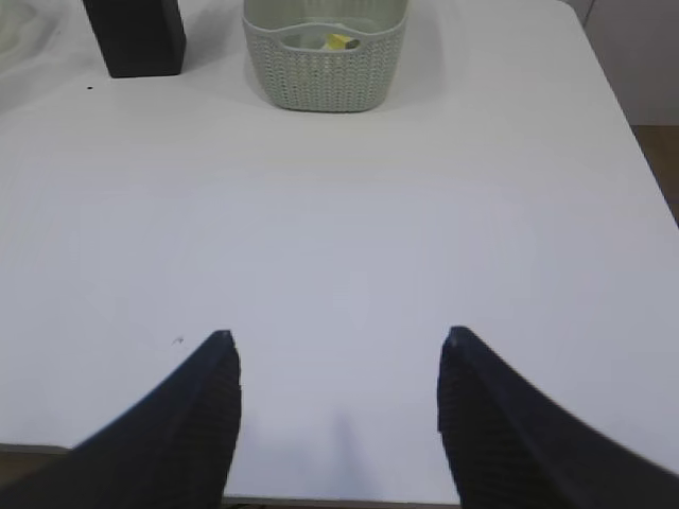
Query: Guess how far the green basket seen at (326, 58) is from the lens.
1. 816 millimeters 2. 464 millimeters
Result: 2. 464 millimeters
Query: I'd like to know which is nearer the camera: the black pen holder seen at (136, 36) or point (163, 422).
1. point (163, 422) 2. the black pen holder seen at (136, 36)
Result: 1. point (163, 422)
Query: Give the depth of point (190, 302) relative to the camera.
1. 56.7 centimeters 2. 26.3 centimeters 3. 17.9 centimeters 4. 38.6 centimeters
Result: 4. 38.6 centimeters
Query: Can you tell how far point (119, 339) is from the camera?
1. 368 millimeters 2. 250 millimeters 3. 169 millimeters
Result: 1. 368 millimeters
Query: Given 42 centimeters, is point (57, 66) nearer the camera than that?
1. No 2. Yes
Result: 1. No
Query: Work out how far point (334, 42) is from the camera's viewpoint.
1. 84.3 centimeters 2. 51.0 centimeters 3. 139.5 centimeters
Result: 2. 51.0 centimeters
